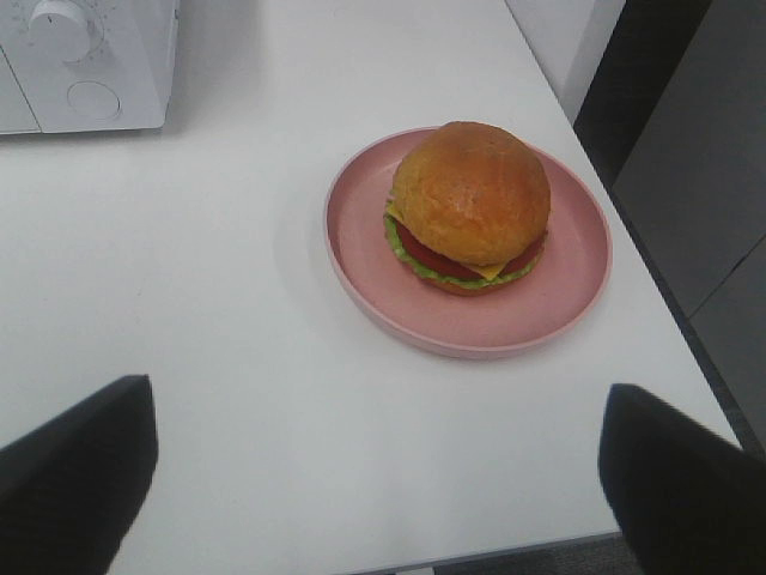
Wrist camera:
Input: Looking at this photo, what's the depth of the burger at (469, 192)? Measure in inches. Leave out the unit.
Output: 14.0
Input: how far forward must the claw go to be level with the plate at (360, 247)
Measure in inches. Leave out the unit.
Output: 12.0
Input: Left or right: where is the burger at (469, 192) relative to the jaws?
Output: right
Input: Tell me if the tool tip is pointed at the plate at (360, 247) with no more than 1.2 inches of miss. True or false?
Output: false
